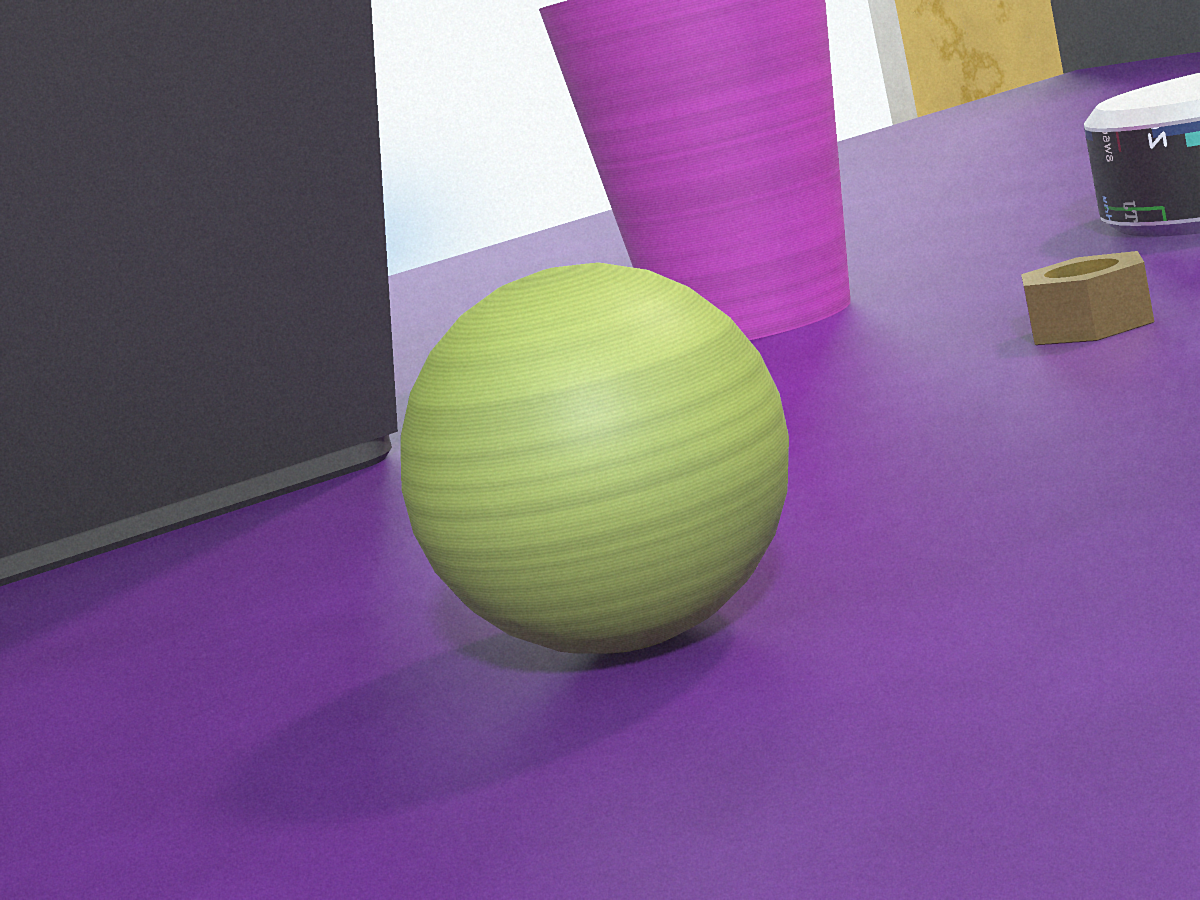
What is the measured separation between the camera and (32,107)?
34.6 centimetres

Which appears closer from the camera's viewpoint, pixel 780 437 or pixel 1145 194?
pixel 780 437

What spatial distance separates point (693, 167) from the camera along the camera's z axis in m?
0.474

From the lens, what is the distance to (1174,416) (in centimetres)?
32.2

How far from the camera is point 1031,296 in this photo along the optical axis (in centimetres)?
39.8

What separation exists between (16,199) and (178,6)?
0.050 m

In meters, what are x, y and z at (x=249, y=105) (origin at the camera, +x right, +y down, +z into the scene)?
(-0.071, -0.069, 0.368)

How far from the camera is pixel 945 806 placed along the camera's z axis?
0.644 feet

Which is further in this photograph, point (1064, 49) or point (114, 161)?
point (1064, 49)

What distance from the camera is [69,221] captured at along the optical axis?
365 millimetres

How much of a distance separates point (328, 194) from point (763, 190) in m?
0.133

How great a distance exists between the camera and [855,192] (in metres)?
0.759

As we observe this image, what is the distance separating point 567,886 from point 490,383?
7.3 centimetres

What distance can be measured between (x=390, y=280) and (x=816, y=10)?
0.410 m

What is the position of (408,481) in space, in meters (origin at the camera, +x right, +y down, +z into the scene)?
(-0.027, 0.004, 0.257)

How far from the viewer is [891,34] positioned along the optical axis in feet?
18.264

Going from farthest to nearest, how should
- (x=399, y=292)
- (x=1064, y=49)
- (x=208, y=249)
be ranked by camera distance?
(x=1064, y=49), (x=399, y=292), (x=208, y=249)

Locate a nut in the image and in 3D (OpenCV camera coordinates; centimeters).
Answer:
(1088, 298), at (10.4, -3.2, 39.0)
